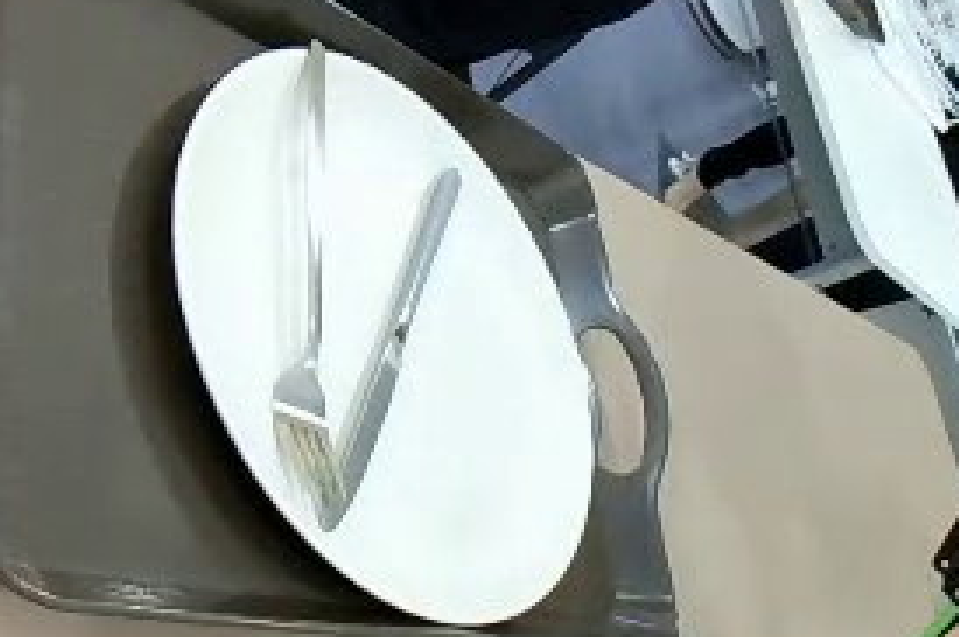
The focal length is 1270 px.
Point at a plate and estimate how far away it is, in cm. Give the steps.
Pixel: (467, 432)
Edge pixels: (245, 65), (517, 610)
Apparent size = sqrt((517 - 245)^2 + (610 - 65)^2) = 609 px
Actual size ≈ 24.9 cm
Depth = focal length * actual size / apparent size = 1270 * 24.9 / 609 = 51.9 cm
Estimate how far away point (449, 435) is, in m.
0.537
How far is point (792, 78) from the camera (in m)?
1.493
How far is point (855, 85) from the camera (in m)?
1.620
